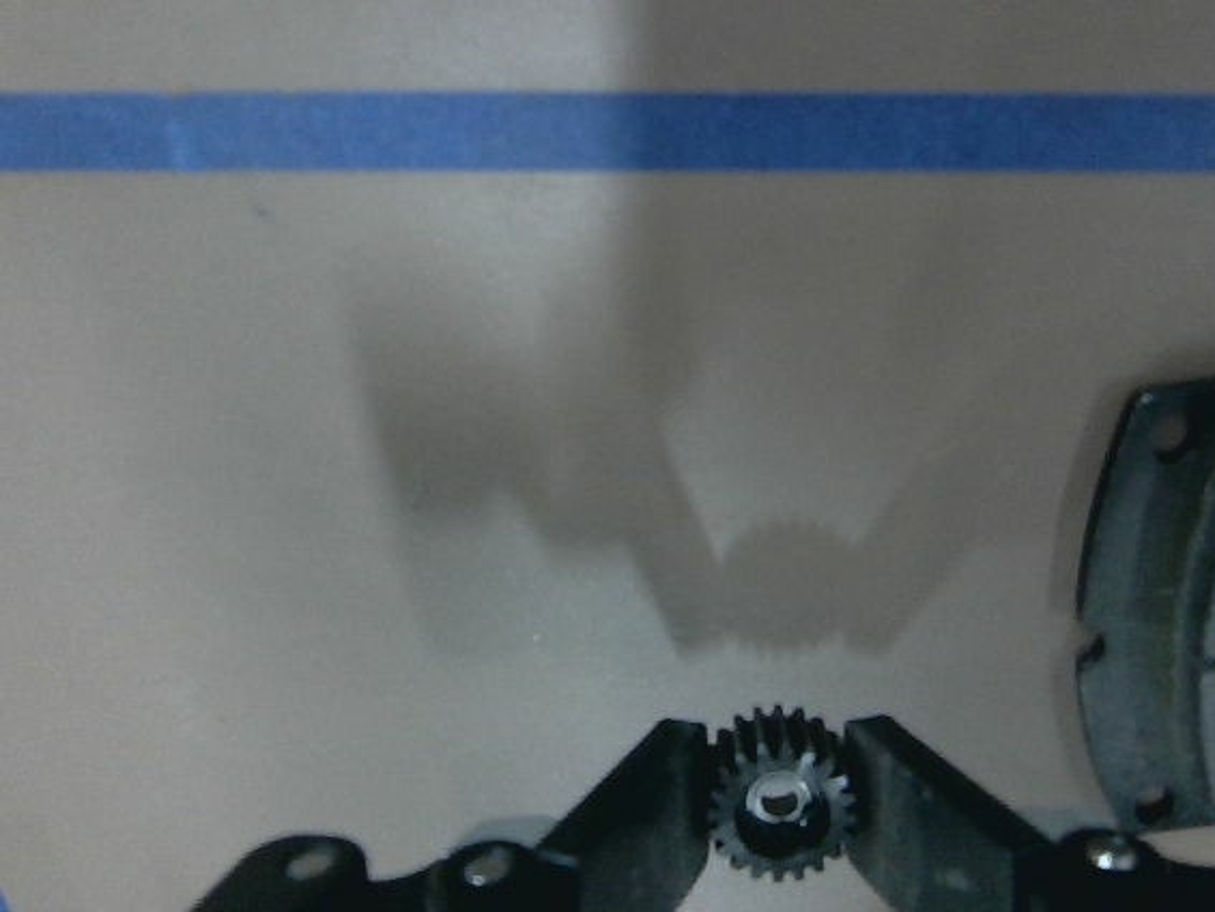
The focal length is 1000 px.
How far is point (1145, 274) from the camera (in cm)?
13.7
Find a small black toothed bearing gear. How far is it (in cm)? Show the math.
Position in the image: (781, 799)
Edges: (715, 792), (850, 792)
Span in pixels = 850 - 715 = 135 px
Real span: about 1.8 cm
Distance = focal length * real span / span in pixels = 1000 * 1.8 / 135 = 13.3 cm
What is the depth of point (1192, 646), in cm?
15.4
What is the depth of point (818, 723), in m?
0.145
